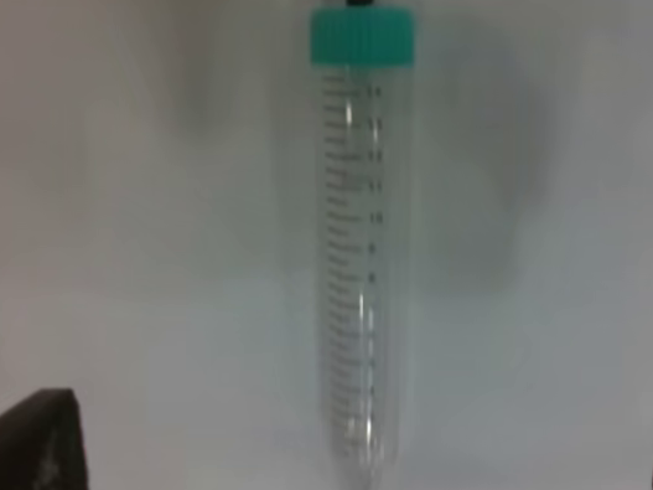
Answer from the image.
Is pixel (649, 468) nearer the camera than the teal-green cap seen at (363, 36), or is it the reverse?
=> The teal-green cap seen at (363, 36)
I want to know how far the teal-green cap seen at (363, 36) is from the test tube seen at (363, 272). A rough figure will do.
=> 5 centimetres
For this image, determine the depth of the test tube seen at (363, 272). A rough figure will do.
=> 18 centimetres
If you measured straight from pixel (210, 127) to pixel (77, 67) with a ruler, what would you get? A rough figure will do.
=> 3 centimetres
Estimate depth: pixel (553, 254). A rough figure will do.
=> 18 centimetres
